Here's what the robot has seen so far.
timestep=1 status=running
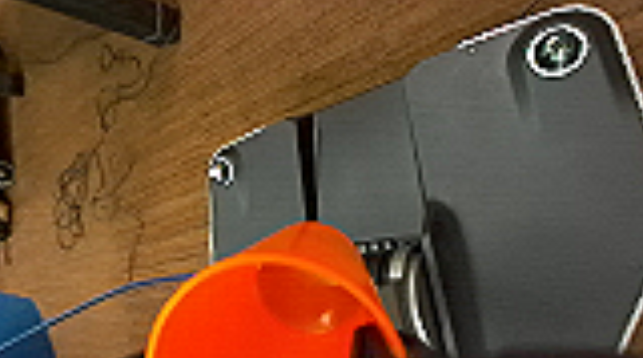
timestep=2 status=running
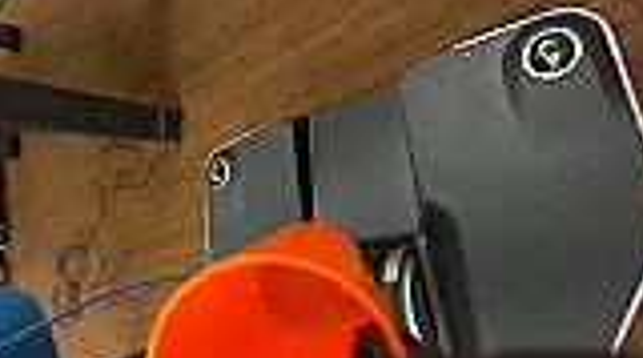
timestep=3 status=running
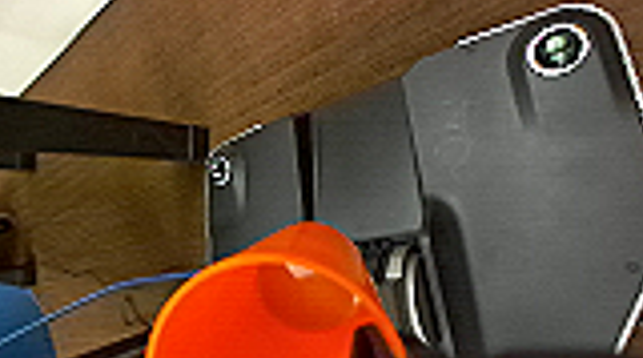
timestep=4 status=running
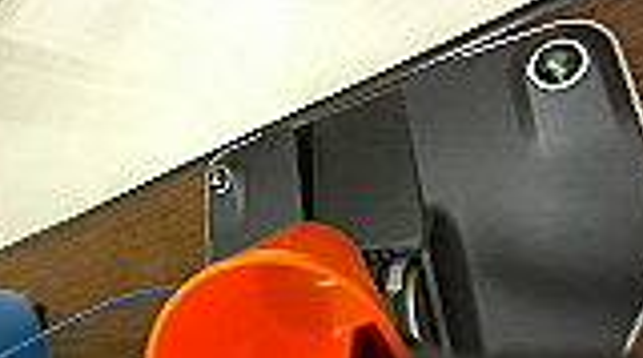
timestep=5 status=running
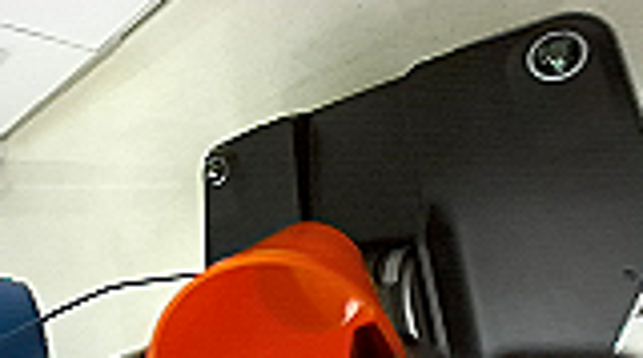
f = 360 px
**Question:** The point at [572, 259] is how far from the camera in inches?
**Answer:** Maybe 14.4 inches.

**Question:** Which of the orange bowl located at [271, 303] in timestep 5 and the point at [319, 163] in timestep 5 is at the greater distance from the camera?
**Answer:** Probably the point at [319, 163] in timestep 5.

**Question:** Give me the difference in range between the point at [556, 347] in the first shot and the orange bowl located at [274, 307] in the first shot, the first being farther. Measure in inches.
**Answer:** It's 8.0 inches deeper.

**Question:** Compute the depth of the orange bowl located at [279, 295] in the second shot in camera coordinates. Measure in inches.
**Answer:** Estimated at 6.6 inches.

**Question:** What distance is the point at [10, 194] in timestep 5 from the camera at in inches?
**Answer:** Maybe 65.9 inches.

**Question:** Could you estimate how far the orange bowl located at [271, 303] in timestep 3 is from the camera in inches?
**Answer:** Around 7.1 inches.

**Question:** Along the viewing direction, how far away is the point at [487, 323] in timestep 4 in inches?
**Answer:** Close to 15.5 inches.

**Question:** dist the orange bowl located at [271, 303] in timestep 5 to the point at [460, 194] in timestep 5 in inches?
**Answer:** 12.4 inches or so.

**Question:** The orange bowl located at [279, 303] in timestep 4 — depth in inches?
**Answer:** Around 6.4 inches.

